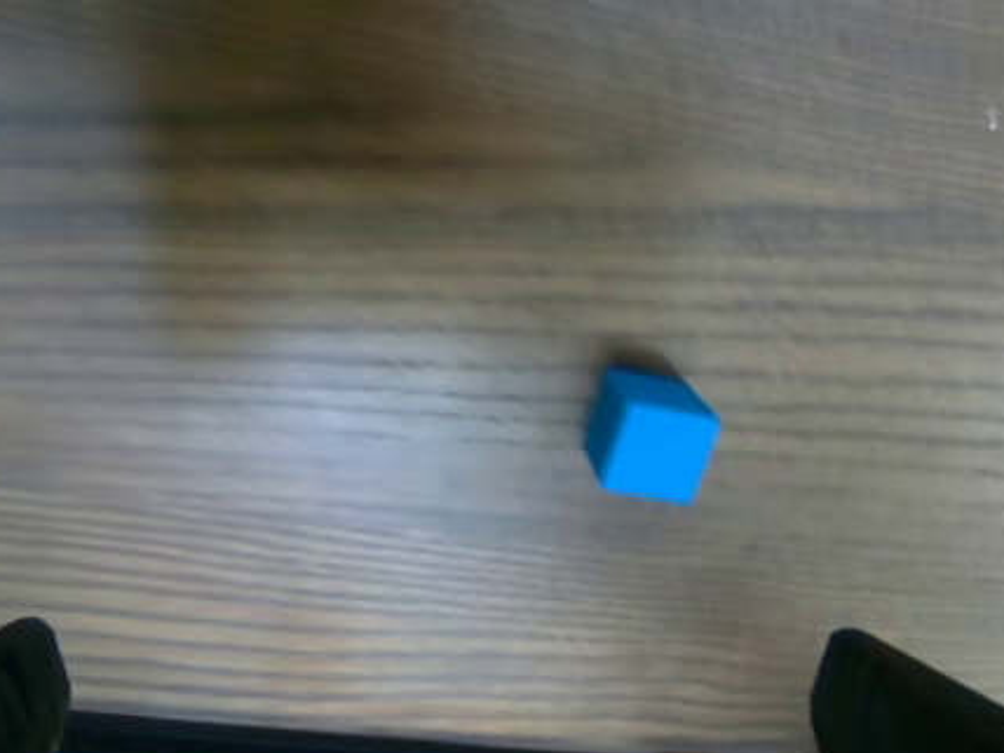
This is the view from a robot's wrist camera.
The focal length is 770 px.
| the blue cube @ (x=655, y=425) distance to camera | 0.196 m |
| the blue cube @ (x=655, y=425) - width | 0.033 m |
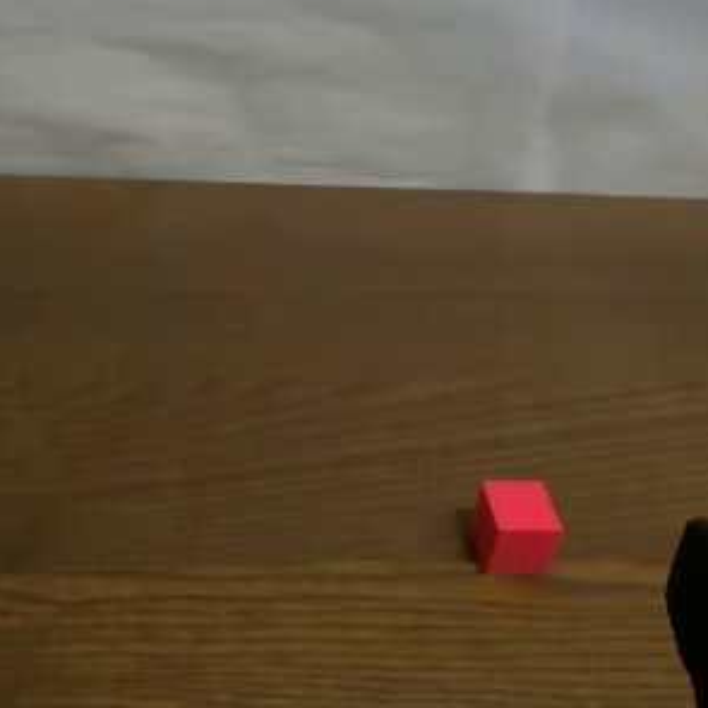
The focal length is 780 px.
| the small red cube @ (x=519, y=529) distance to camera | 0.306 m |
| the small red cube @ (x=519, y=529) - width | 0.035 m |
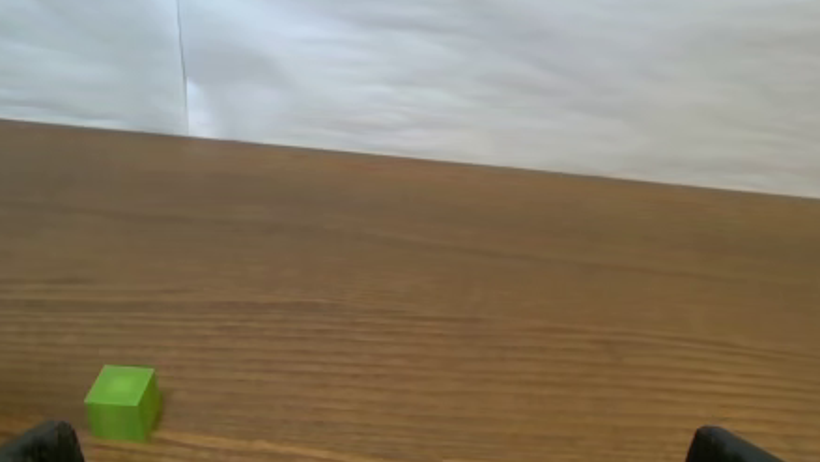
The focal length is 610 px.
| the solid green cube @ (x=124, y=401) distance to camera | 0.296 m |
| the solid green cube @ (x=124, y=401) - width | 0.034 m |
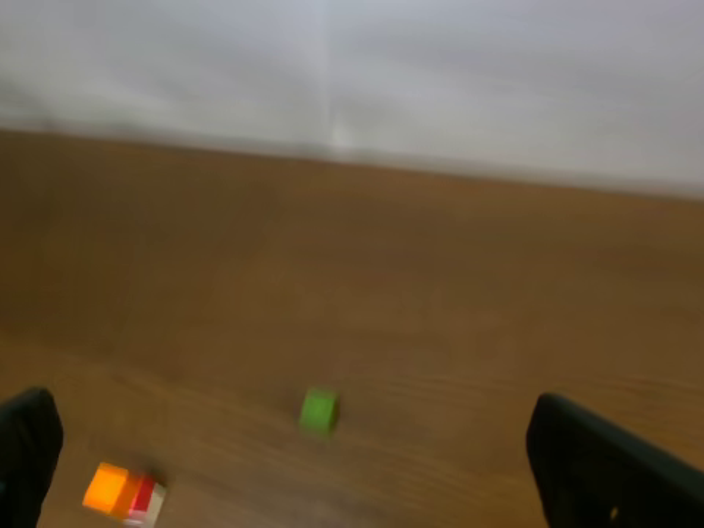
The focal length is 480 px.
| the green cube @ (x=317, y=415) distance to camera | 0.423 m |
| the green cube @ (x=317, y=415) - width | 0.031 m |
